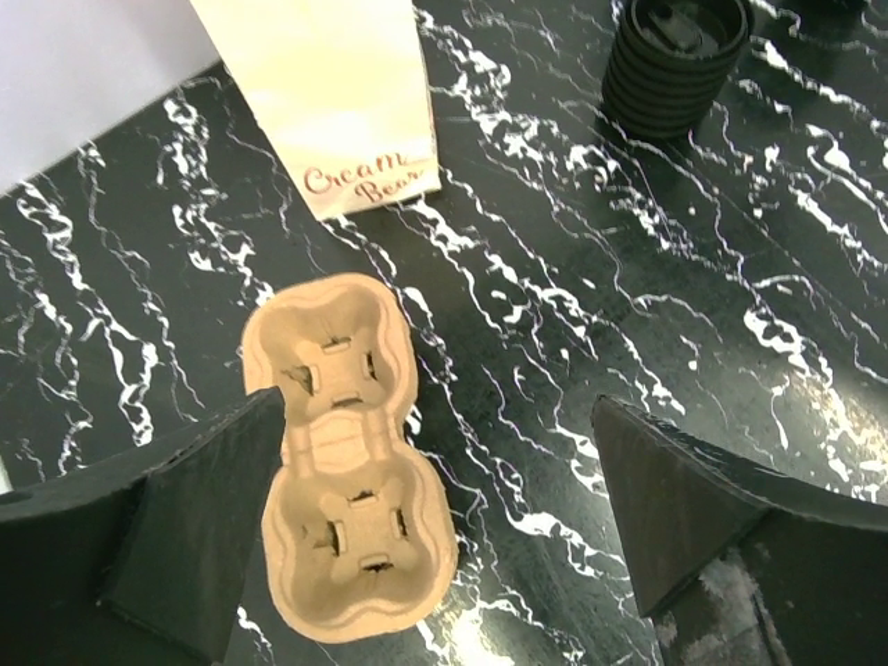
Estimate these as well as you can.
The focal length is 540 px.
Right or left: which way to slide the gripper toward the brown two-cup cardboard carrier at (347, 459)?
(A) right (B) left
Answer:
(B)
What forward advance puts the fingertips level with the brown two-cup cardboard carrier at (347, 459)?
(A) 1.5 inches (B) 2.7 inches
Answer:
(B)
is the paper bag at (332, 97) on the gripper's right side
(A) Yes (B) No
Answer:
(B)
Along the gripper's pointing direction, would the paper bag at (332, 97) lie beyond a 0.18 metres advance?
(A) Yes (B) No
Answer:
(A)
